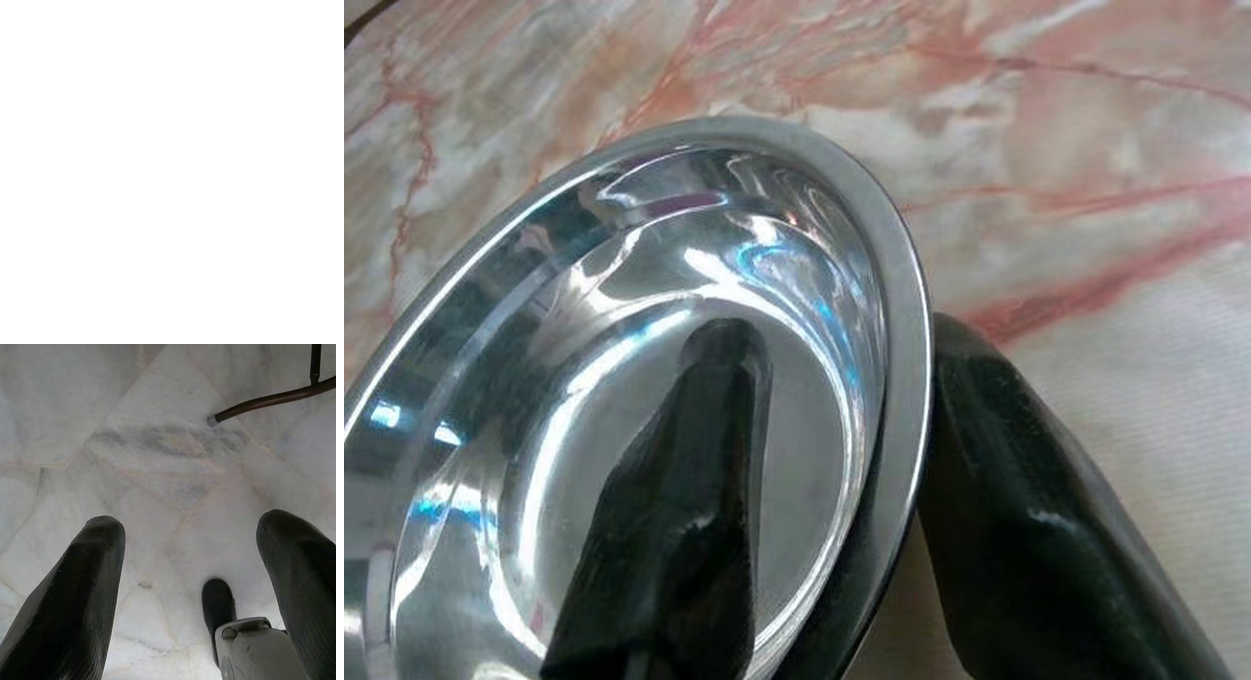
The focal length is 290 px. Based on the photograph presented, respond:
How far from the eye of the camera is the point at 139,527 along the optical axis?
67.6 centimetres

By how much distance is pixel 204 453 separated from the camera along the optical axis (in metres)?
0.685

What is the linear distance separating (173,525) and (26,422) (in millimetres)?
473

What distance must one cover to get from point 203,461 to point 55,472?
369 mm

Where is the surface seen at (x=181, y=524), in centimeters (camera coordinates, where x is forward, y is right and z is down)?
(66.8, 3.2, 2.9)

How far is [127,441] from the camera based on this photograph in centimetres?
70.6

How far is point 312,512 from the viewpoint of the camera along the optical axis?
65.2cm

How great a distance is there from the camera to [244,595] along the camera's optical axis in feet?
2.088

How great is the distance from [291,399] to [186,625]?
0.531 m

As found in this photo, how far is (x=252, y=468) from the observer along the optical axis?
0.672 m

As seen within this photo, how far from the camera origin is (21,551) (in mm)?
697

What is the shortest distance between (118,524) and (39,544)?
2.186 feet

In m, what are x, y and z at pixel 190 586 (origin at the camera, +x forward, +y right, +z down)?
(0.649, 0.052, 0.170)

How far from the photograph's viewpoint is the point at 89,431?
721 millimetres

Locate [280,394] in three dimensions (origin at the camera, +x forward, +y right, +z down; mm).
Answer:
(567, 228, -237)

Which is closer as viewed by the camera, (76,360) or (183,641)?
(183,641)

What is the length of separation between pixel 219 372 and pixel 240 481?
0.284 m

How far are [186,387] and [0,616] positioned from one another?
2.350ft

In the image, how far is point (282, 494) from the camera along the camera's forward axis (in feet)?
2.168

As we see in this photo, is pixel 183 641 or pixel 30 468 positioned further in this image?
pixel 30 468

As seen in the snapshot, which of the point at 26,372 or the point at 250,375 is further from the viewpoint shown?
the point at 26,372
